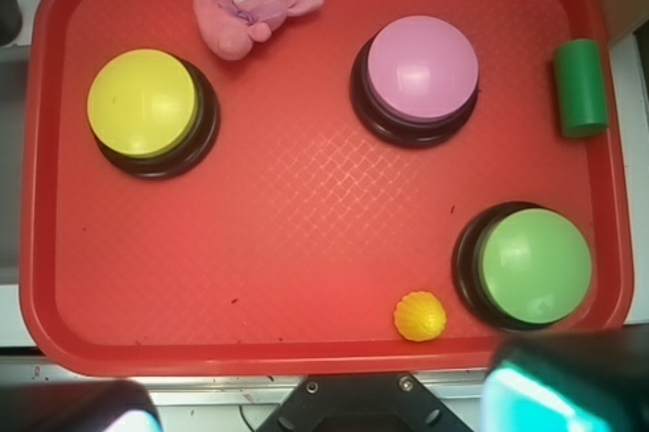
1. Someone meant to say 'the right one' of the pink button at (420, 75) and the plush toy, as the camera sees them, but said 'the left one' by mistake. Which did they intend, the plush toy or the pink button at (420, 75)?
The pink button
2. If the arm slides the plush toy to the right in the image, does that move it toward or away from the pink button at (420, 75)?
Toward
